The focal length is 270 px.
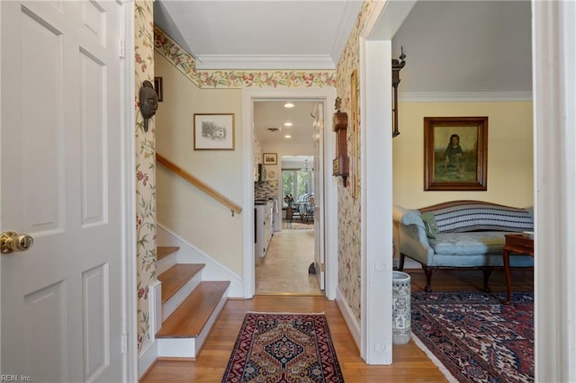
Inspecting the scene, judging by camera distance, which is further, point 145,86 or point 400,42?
point 400,42

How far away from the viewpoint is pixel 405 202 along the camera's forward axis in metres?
3.78

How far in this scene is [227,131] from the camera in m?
2.75

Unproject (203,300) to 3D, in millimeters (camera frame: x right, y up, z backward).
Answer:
(-706, -917, -2254)

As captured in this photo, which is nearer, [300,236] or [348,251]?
[348,251]

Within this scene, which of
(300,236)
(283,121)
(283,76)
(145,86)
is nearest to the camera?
(145,86)

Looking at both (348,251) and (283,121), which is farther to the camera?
(283,121)

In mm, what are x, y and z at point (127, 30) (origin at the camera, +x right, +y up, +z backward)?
(-849, 853, -1420)

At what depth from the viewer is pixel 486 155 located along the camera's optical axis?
3.77 m

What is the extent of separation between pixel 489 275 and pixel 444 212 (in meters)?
0.93

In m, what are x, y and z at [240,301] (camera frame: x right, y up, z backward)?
(-0.47, -1.09, -2.66)

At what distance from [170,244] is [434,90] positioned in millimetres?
3798

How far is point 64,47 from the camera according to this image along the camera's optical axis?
103 centimetres

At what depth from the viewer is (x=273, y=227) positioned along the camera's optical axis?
7117 millimetres

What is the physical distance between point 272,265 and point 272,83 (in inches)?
99.8

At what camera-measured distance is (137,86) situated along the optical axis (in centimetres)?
152

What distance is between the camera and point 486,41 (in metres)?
2.46

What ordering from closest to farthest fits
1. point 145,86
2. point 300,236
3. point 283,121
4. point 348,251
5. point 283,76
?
point 145,86 < point 348,251 < point 283,76 < point 283,121 < point 300,236

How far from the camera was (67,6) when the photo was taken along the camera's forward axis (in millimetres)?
1055

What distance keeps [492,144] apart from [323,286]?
314cm

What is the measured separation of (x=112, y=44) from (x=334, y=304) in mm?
2570

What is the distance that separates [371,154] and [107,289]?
5.20 feet

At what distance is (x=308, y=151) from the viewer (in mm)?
7734
